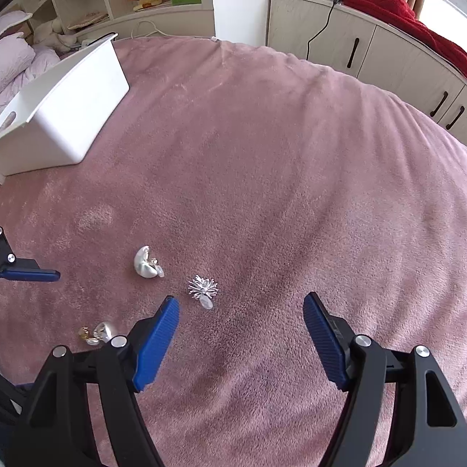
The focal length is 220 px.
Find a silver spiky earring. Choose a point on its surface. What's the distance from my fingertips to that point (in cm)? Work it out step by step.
Where the fingertips would meet: pixel (244, 300), depth ≈ 12.9 cm
Silver spiky earring: pixel (203, 287), depth ≈ 15.2 cm
Forward = object depth - fingertip depth = 15.2 - 12.9 = 2.3 cm
Right of the fingertips ≈ -2.9 cm
Down from the fingertips ≈ -0.2 cm
Total distance = sqrt(forward^2 + right^2 + down^2) = sqrt(2.3^2 + (-2.9)^2 + (-0.2)^2) = 3.7 cm
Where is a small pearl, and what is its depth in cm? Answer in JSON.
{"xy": [97, 332], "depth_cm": 14.3}
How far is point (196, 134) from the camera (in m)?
0.199
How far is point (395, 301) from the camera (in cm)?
14.0
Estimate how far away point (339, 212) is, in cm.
16.4
